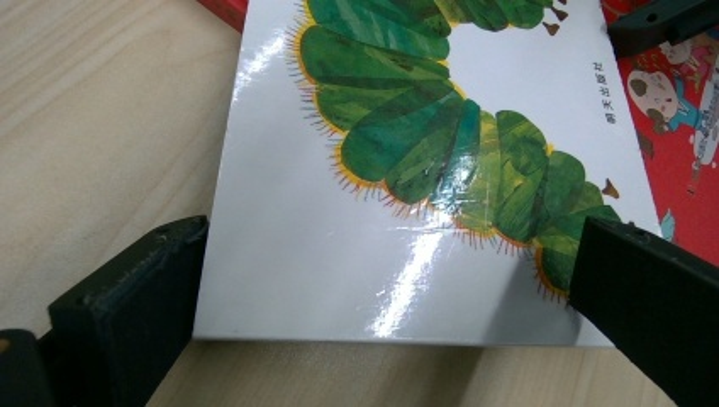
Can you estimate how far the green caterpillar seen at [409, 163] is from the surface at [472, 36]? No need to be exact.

2 inches

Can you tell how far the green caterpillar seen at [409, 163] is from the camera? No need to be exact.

4 inches

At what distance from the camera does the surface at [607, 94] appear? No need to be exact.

5 inches

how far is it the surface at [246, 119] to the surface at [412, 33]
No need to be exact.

2 inches

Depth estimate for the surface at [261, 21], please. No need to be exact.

4 inches

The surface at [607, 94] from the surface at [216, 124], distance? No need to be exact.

5 inches

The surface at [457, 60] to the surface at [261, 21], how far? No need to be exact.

2 inches

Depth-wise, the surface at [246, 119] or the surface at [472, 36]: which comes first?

the surface at [246, 119]

